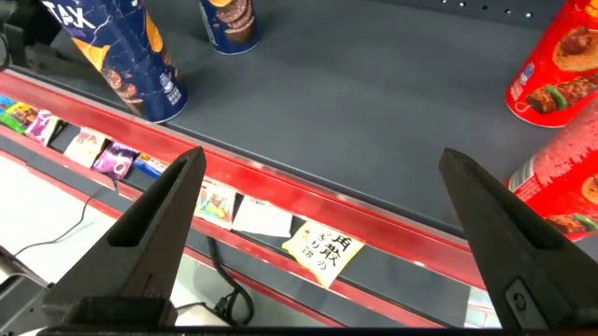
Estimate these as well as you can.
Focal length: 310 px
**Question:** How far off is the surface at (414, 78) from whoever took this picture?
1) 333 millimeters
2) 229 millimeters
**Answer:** 1) 333 millimeters

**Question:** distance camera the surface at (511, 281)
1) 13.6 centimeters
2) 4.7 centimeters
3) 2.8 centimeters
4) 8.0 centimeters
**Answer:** 4) 8.0 centimeters

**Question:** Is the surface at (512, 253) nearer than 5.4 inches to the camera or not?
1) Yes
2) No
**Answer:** 1) Yes

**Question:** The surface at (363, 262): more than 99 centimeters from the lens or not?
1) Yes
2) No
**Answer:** 2) No

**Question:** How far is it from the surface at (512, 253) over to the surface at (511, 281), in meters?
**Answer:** 0.007 meters.

